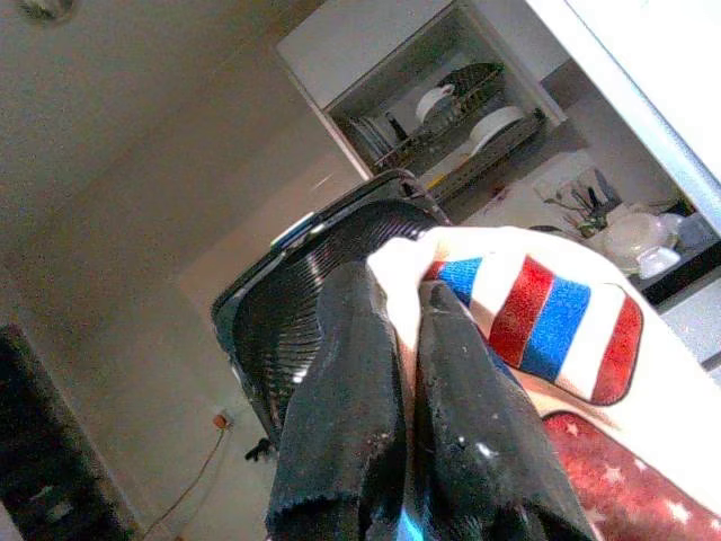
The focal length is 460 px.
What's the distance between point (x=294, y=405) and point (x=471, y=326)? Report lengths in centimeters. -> Approximately 3 cm.
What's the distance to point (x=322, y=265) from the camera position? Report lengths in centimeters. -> The depth is 86 cm.
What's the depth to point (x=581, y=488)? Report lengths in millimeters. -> Roughly 88 mm.
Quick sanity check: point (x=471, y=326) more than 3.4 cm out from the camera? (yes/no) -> Yes
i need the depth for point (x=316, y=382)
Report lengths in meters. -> It's roughly 0.06 m from the lens.
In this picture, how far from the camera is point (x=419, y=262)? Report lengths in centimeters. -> Looks like 9 cm.
